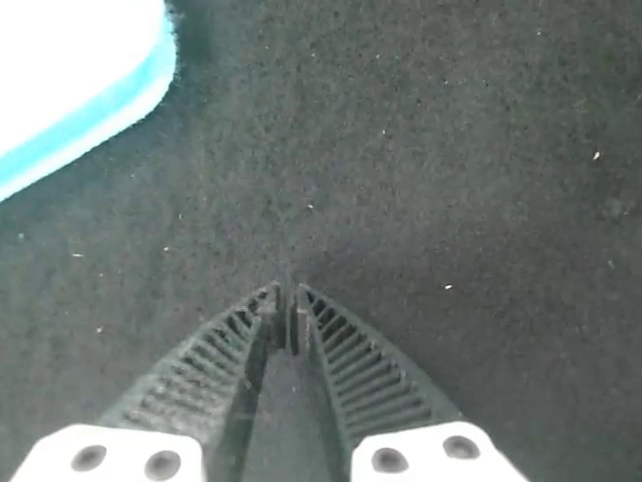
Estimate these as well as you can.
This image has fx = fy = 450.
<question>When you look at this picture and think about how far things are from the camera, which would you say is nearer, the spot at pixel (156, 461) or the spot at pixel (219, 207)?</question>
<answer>The spot at pixel (156, 461)</answer>
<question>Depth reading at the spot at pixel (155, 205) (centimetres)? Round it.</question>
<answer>About 14 cm</answer>
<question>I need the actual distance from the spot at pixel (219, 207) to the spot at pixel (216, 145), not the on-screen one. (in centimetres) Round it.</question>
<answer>About 2 cm</answer>
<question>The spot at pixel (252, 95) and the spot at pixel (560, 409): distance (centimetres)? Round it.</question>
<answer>About 13 cm</answer>
